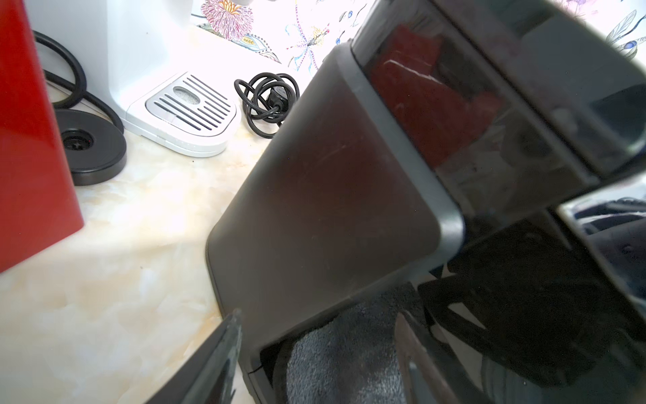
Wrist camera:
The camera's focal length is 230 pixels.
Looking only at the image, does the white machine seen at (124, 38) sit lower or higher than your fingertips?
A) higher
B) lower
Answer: A) higher
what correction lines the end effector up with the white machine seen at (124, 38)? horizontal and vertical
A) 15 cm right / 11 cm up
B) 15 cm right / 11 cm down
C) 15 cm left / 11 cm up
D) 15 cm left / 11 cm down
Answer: C) 15 cm left / 11 cm up
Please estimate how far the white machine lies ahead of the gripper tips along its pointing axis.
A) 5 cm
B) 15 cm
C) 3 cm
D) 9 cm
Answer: B) 15 cm
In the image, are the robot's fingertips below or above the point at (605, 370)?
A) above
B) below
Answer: A) above
